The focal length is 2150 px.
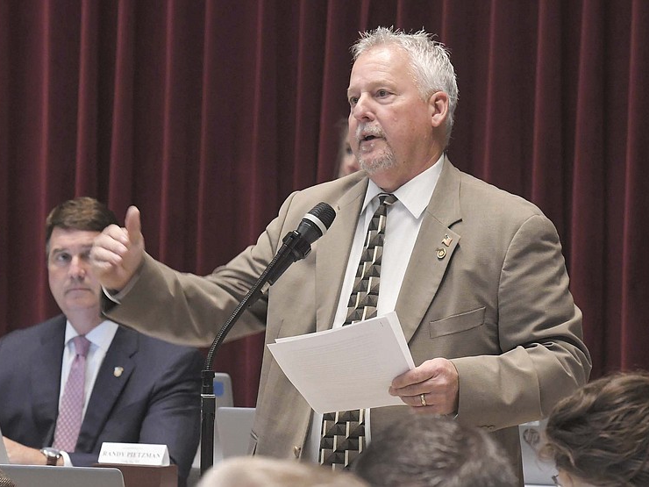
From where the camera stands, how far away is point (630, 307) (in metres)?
8.05

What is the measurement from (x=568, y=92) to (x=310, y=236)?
4.36 m

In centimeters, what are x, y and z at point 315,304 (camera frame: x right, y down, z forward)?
(-2, 14, 476)

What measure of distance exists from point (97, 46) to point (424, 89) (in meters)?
4.21

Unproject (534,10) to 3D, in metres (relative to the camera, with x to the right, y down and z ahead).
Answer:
(0.81, -0.90, 8.32)

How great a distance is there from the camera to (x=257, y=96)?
8712 mm

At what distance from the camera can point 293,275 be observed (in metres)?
4.88

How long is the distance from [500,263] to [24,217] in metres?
4.87

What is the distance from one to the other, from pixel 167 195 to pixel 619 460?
241 inches

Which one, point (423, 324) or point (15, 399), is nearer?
point (423, 324)

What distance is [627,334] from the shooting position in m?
8.07

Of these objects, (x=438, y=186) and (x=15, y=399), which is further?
(x=15, y=399)

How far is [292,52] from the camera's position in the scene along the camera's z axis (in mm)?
8805

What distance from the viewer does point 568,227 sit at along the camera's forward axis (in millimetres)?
8277

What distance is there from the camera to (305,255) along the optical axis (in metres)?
4.14

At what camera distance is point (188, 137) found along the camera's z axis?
29.4 feet

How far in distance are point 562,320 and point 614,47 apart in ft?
12.7

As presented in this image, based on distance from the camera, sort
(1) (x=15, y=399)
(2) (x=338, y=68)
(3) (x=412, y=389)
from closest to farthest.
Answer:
(3) (x=412, y=389)
(1) (x=15, y=399)
(2) (x=338, y=68)

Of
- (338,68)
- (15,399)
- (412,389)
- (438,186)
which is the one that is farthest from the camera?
(338,68)

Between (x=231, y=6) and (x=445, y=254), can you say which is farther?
(x=231, y=6)

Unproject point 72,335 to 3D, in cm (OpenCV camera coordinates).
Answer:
(-88, 32, 750)

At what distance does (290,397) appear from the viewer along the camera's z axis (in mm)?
4704

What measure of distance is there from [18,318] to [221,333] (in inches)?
206
